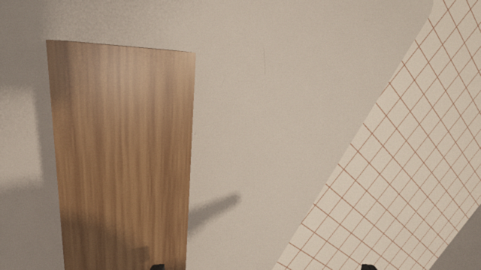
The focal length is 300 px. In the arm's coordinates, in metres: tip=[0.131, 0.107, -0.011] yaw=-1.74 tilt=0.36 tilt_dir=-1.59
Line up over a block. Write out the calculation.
Block: at (122, 153)
Going straight down, the gripper lands at: (212, 189)
Offset right in the image ≈ -0.044 m
Offset up in the image ≈ 0.042 m
Image right, in the arm's axes = (cos(yaw), sin(yaw)) = (cos(-1.74), sin(-1.74)) = (-0.168, -0.986)
Image up, in the arm's axes = (-sin(yaw), cos(yaw)) = (0.986, -0.168)
Move = offset right × image right + offset up × image up = -0.044 × (-0.168, -0.986) + 0.042 × (0.986, -0.168) = (0.049, 0.036) m
Goal = tip + move = (0.131, 0.107) + (0.049, 0.036) = (0.180, 0.143) m
Distance to move = √(0.049² + 0.036²) = 0.061 m
Lined up before moving (within 0.02 m)? 0.061 ≥ 0.02, so no
